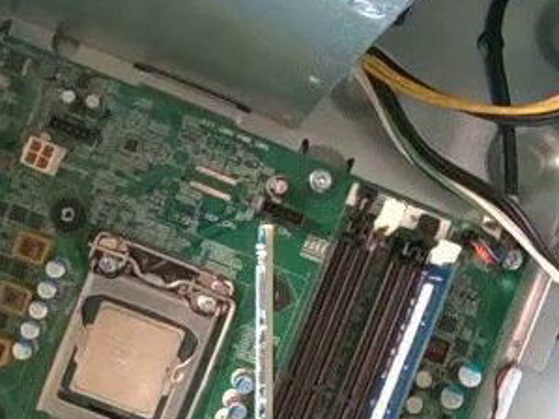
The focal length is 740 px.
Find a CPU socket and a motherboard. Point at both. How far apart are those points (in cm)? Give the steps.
CPU socket: pixel (150, 322), depth ≈ 25.1 cm
Motherboard: pixel (8, 414), depth ≈ 25.6 cm
Gap in the image plane ≈ 5.9 cm
Depth gap = 25.6 − 25.1 = 0.5 cm
Straight-line distance = √(gap in the image plane² + depth gap²) = √(5.9² + 0.5²) = 5.9 cm
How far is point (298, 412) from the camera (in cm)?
25.3
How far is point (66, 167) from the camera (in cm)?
25.7
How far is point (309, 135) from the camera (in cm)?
26.9
